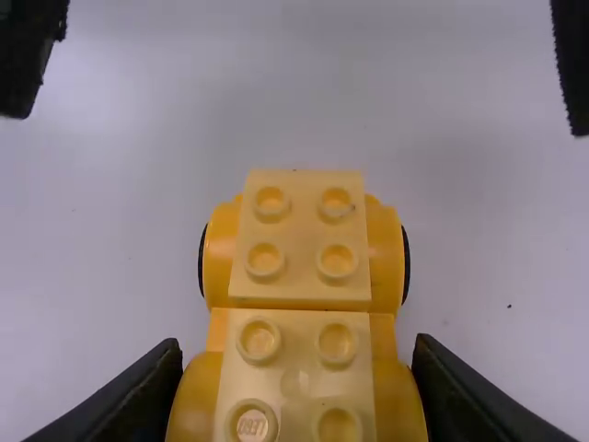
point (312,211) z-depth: 0.091 metres
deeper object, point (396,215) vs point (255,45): point (255,45)
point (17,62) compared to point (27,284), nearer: point (17,62)
